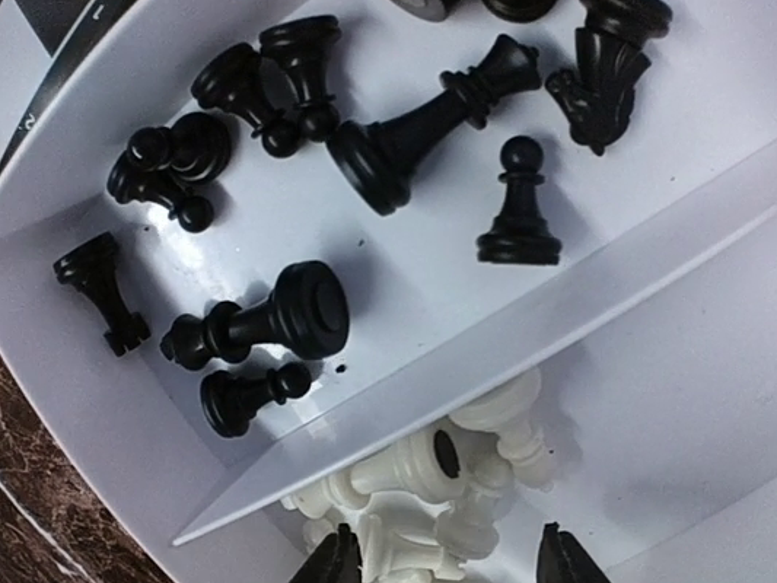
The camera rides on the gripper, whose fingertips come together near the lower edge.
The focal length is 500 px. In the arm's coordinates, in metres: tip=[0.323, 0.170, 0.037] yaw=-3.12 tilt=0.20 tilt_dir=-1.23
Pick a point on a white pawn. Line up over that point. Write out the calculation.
White pawn: at (465, 531)
Where the gripper would land: (451, 527)
Offset right in the picture ≈ 0.003 m
Offset up in the picture ≈ -0.001 m
Picture right, in the arm's axes = (cos(yaw), sin(yaw)) = (cos(-3.12), sin(-3.12)) = (-1.000, -0.022)
Picture up, in the arm's axes = (-sin(yaw), cos(yaw)) = (0.022, -1.000)
Move = offset right · picture right + offset up · picture up = 0.003 · (-1.000, -0.022) + (-0.001) · (0.022, -1.000) = (-0.003, 0.001) m
Goal = tip + move = (0.323, 0.170) + (-0.003, 0.001) = (0.320, 0.171) m
Distance to move = √((-0.003)² + 0.001²) = 0.003 m
Lined up before the move (within 0.02 m)? 0.003 < 0.02, so yes
